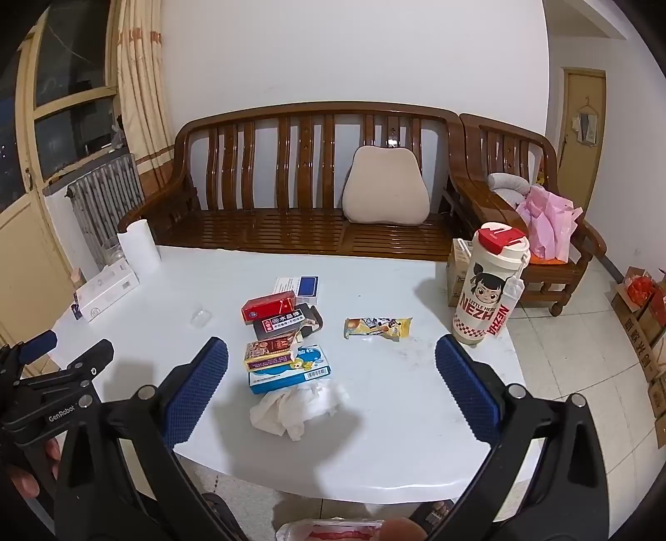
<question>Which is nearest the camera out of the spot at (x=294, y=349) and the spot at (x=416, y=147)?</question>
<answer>the spot at (x=294, y=349)</answer>
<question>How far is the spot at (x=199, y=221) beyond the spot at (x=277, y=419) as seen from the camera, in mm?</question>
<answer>approximately 1077 mm</answer>
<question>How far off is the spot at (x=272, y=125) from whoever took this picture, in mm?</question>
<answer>approximately 1261 mm</answer>
